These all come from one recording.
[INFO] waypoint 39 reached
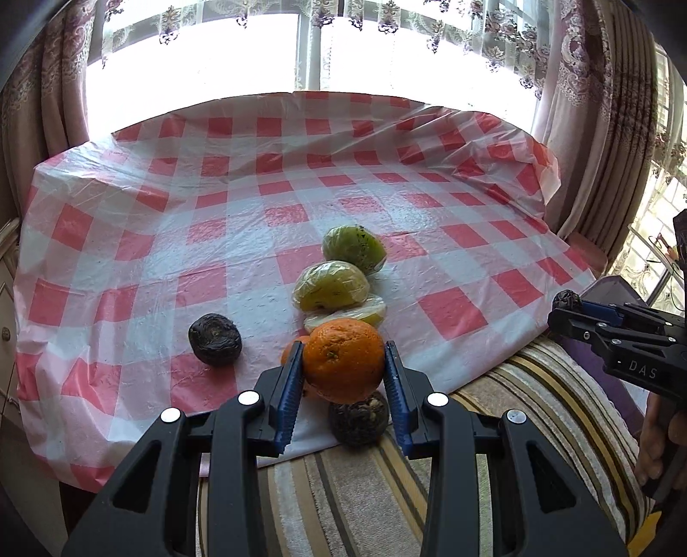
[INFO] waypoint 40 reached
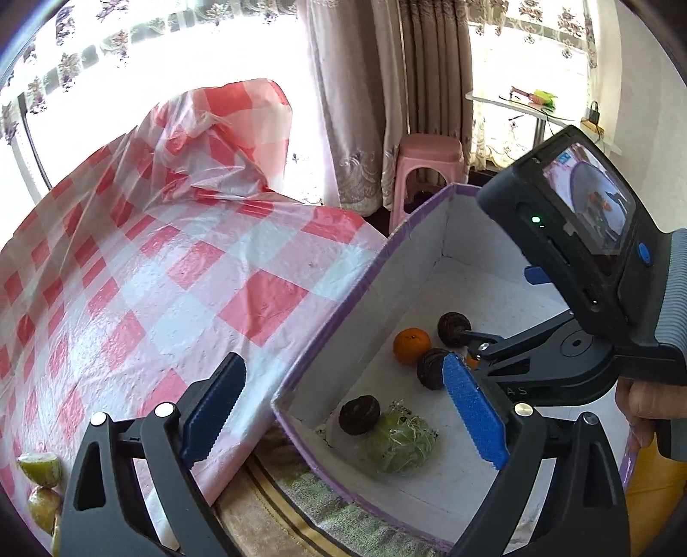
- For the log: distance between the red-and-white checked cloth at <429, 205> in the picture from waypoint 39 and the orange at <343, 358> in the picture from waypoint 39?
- 14.8 inches or so.
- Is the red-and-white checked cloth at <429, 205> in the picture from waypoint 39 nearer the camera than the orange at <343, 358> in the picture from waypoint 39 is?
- no
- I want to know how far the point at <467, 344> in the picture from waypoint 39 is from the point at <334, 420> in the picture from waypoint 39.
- Approximately 5.3 inches.
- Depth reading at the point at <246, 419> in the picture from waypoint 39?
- Around 2.6 inches.
